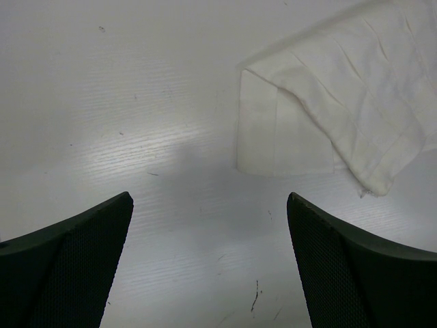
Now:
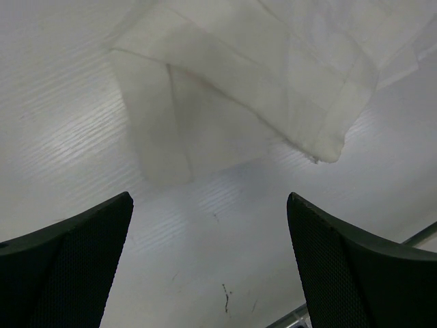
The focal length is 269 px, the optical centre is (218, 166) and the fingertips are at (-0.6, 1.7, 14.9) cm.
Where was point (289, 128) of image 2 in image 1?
[353, 159]
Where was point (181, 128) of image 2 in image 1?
[275, 136]
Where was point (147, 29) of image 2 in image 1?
[274, 62]
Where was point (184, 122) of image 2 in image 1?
[278, 132]
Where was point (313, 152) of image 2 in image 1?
[367, 183]
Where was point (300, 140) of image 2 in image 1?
[359, 171]
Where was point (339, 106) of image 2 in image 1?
[393, 153]
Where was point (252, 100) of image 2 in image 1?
[331, 129]
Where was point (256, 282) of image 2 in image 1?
[285, 290]
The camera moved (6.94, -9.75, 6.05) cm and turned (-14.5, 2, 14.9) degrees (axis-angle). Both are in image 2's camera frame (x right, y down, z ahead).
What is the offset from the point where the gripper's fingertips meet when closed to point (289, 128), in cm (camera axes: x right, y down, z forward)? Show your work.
In image 1: (353, 159)
Lens distortion: small
Corrected for the turn = (353, 159) rotated by (14.5, -2, -14.9) degrees = (333, 55)
Disparity in y = 55 - 128 = -73 px
Pixels from centre = 55 - 166 = -111 px
Depth = (focal length × move down - pixels from centre × move ahead) / disparity = (269 × (-9.75) - (-111) × 6.05) / (-73) = (-2622.75 - (-671.55)) / (-73) = -1951.2 / (-73) = 26.7 cm
Right of the camera = (x - centre x) × depth / focal length = (289 - 218) × 26.7 / 269 = 7.0 cm
Down from the camera = (y - centre y) × depth / focal length = (128 - 166) × 26.7 / 269 = -3.8 cm
Offset = (right, down, depth) - fingertips = (7.0, -3.8, 26.7) - (-0.6, 1.7, 14.9) = (7.6, -5.5, 11.8) cm
Would closing now pinch that exact spot? no
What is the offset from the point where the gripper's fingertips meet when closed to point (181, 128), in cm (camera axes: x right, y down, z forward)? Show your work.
In image 1: (275, 136)
Lens distortion: small
Corrected for the turn = (275, 136) rotated by (14.5, -2, -14.9) degrees = (250, 51)
Disparity in y = 51 - 128 = -77 px
Pixels from centre = 51 - 166 = -115 px
Depth = (focal length × move down - pixels from centre × move ahead) / disparity = (269 × (-9.75) - (-115) × 6.05) / (-77) = (-2622.75 - (-695.75)) / (-77) = -1927 / (-77) = 25.0 cm
Right of the camera = (x - centre x) × depth / focal length = (181 - 218) × 25.0 / 269 = -3.4 cm
Down from the camera = (y - centre y) × depth / focal length = (128 - 166) × 25.0 / 269 = -3.5 cm
Offset = (right, down, depth) - fingertips = (-3.4, -3.5, 25.0) - (-0.6, 1.7, 14.9) = (-2.8, -5.2, 10.1) cm
Would closing now pinch that exact spot? no
